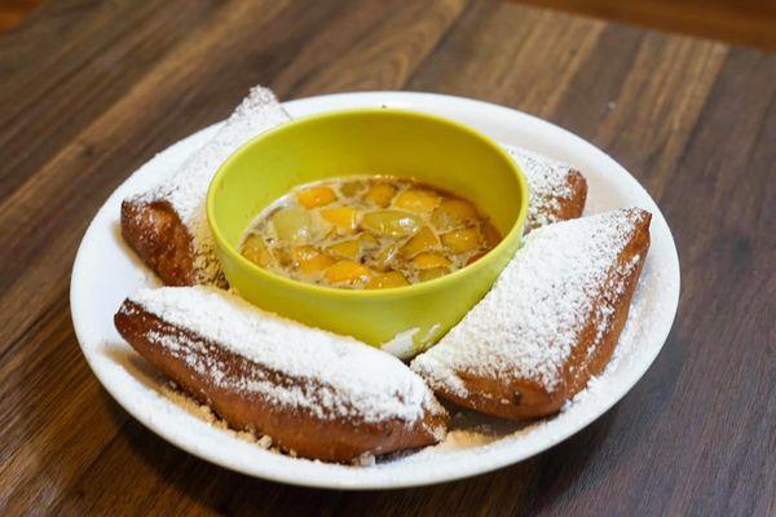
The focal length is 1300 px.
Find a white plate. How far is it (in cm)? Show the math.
Pixel: (468, 428)
Edge pixels: (80, 345), (675, 288)
Size in pixels = sqrt((675 - 80)^2 + (345 - 288)^2) = 598 px
Physical size: about 22.8 cm
Depth = focal length * physical size / size in pixels = 1300 * 22.8 / 598 = 49.6 cm
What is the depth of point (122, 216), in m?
0.556
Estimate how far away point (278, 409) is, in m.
0.467
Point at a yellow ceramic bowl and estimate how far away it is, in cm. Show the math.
Pixel: (367, 155)
Edge pixels: (207, 212), (523, 220)
Size in pixels = sqrt((523 - 207)^2 + (220 - 212)^2) = 316 px
Physical size: about 13.3 cm
Depth = focal length * physical size / size in pixels = 1300 * 13.3 / 316 = 54.7 cm
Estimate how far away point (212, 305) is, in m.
0.499
